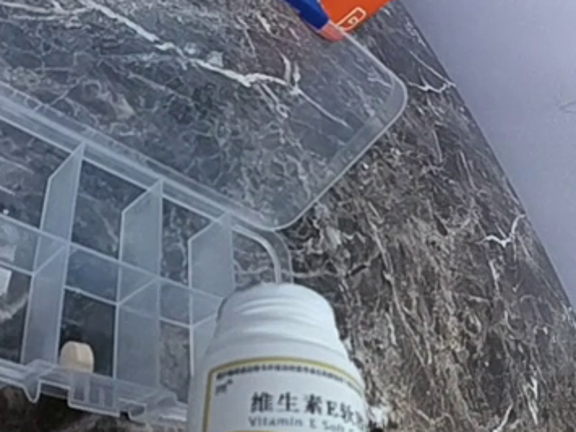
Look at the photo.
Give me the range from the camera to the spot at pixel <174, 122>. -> 20.0 cm
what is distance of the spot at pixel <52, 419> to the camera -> 11.4 cm
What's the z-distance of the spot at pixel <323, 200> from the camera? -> 25.5 cm
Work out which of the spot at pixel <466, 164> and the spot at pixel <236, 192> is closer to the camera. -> the spot at pixel <236, 192>
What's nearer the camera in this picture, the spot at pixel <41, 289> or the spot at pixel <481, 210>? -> the spot at pixel <41, 289>
